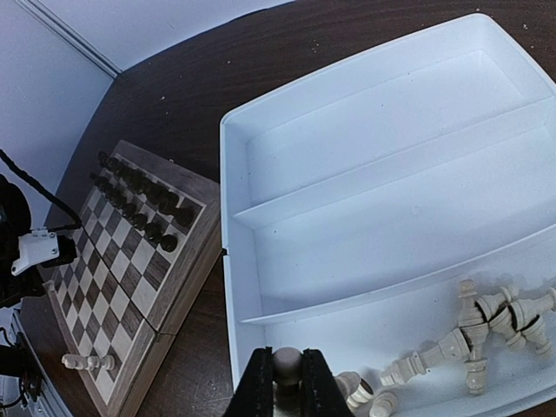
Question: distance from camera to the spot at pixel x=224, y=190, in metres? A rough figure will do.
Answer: approx. 0.23 metres

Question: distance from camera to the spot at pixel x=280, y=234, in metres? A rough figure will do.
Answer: approx. 0.23 metres

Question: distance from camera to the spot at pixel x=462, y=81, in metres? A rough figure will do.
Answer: approx. 0.21 metres

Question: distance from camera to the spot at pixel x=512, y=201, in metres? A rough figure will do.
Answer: approx. 0.16 metres

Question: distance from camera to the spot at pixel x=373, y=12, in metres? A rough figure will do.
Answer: approx. 0.30 metres

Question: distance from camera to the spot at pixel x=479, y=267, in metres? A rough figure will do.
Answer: approx. 0.15 metres

